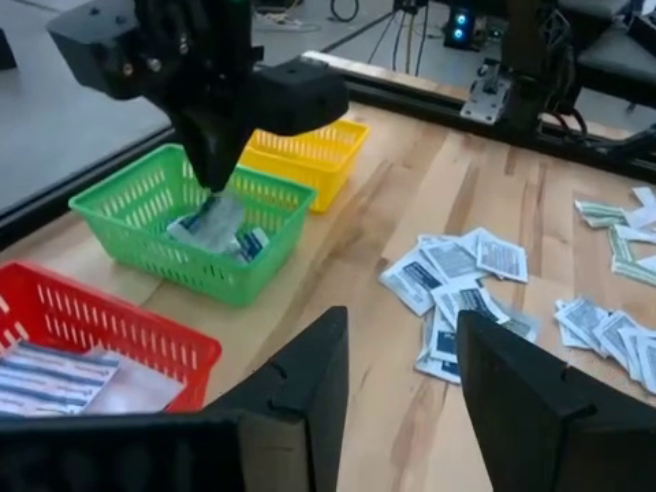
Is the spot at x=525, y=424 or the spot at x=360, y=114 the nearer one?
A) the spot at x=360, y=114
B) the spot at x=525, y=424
B) the spot at x=525, y=424
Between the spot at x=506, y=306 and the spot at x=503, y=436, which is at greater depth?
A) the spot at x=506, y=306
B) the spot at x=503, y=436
A) the spot at x=506, y=306
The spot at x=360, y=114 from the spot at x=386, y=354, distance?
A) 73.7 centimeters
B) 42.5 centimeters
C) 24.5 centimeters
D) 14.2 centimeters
B) 42.5 centimeters
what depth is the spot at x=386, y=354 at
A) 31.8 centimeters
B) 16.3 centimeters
A) 31.8 centimeters
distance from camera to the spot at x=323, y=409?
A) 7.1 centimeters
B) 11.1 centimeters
A) 7.1 centimeters
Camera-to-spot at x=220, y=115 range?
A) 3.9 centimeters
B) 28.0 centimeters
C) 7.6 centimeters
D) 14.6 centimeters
B) 28.0 centimeters
